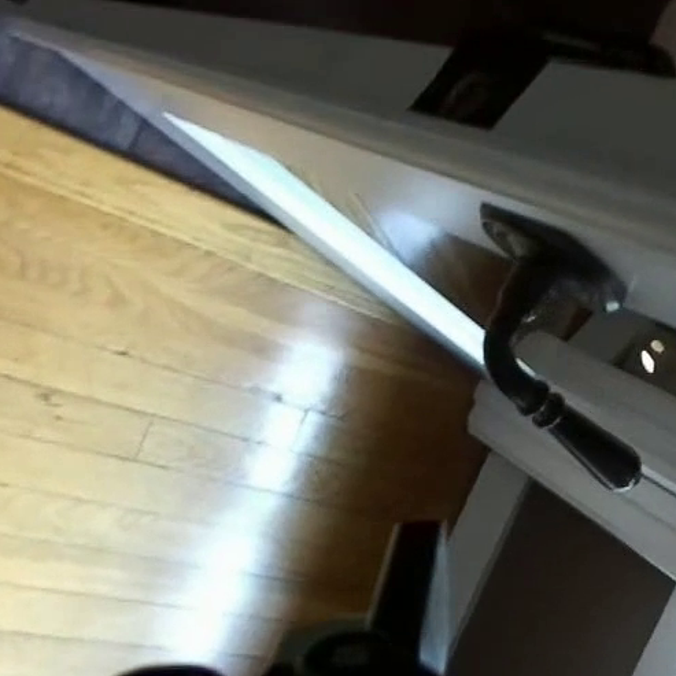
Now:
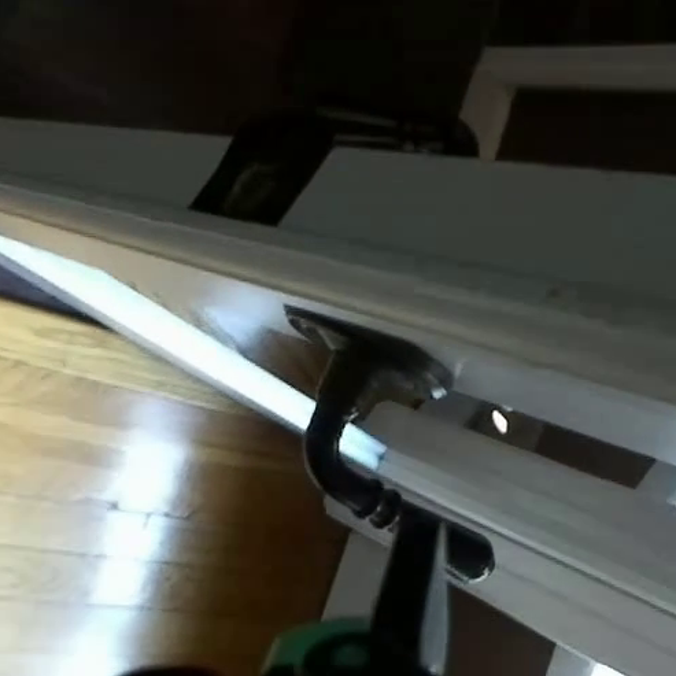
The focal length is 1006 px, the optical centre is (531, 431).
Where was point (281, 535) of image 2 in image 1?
[424, 446]
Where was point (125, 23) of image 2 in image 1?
out of view
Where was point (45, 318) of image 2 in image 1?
[236, 215]
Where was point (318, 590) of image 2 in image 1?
[452, 504]
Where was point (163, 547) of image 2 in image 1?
[316, 442]
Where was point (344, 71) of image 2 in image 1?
[537, 0]
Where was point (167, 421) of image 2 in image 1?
[333, 324]
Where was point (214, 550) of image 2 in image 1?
[361, 452]
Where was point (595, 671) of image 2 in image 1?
out of view
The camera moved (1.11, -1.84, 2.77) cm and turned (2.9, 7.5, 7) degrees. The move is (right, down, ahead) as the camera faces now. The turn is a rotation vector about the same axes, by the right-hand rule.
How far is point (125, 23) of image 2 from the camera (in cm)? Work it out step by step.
Same point in image 1: out of view, so can't triangulate
Depth by eye ≈ 110.4 cm
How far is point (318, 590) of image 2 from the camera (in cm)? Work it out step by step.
Same point in image 1: (452, 504)
Lens distortion: small
Without the rotation = (452, 504) rotated by (-2.9, -7.5, -7) degrees = (330, 575)
Parallax in y = 575 − 590 = -15 px
Pixels from centre = 575 − 431 = 144 px
Depth = (focal length × move down − pixels from centre × move ahead) / parallax = (1006 × (-1.84) − 144 × 2.77) / (-15) = (-1851.04 − 398.88) / (-15) = -2249.92 / (-15) = 150.0 cm
